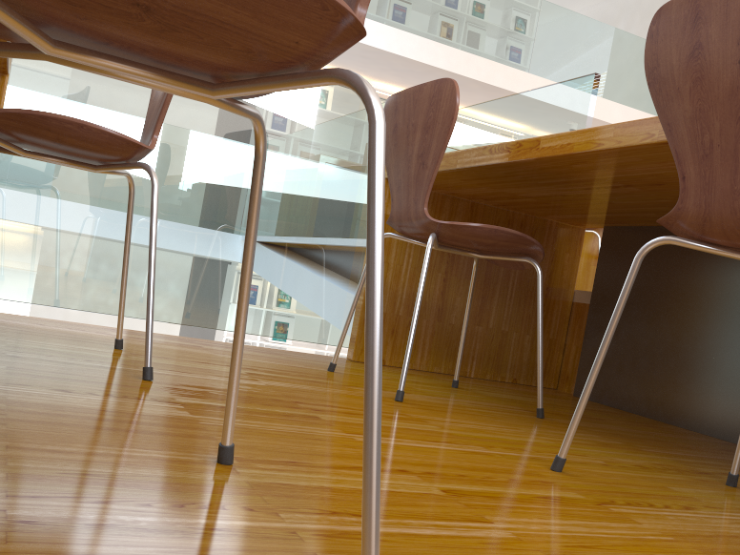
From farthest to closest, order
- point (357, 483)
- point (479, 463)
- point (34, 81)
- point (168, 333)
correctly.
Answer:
point (168, 333)
point (34, 81)
point (479, 463)
point (357, 483)

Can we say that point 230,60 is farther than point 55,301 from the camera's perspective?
No

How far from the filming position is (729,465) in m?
1.63

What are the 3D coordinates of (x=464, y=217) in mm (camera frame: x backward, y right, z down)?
(-2661, 299, -187)

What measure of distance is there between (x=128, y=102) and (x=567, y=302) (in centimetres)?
152

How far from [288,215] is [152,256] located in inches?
40.6

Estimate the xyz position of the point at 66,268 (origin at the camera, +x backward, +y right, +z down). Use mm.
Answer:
(-2210, -775, -22)

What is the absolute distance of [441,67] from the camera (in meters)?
7.75

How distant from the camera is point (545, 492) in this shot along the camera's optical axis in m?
1.06

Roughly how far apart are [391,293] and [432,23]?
5.76m

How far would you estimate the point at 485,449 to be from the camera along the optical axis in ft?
4.32

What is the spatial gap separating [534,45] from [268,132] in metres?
6.38

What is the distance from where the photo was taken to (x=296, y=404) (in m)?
1.45

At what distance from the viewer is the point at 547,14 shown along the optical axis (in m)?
8.28

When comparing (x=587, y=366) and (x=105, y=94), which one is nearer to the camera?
(x=105, y=94)

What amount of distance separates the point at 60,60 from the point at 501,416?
1.33 m

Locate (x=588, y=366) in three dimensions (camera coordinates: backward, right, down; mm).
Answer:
(-2646, 695, 283)

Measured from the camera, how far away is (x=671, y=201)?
201 centimetres

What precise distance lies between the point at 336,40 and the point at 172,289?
71.9 inches

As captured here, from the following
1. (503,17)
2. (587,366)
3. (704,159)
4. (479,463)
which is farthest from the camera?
(503,17)

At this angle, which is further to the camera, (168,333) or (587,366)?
(168,333)

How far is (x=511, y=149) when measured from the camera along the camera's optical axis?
1.90 meters

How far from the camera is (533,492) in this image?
1.05m
